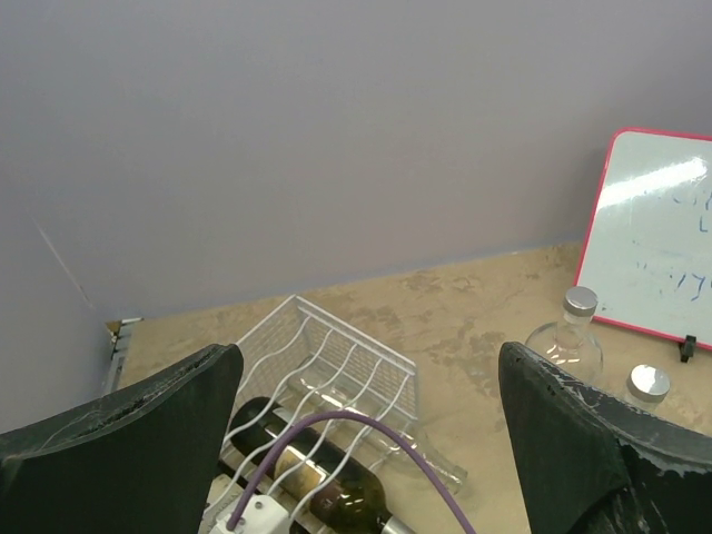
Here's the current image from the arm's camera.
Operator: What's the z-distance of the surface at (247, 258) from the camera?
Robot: around 32.0 inches
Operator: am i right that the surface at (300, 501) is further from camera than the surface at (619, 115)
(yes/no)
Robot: no
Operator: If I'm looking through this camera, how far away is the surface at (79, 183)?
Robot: around 27.1 inches
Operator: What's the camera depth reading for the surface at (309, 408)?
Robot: around 26.4 inches
